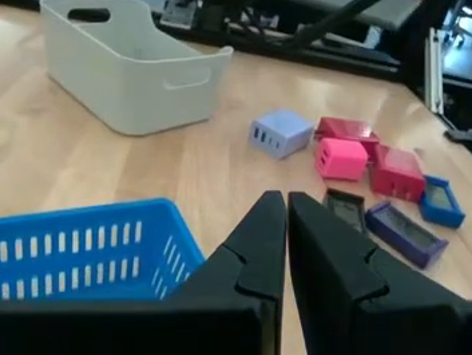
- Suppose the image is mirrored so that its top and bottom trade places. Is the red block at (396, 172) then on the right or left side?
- right
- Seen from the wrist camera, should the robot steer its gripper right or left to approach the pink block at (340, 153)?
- right
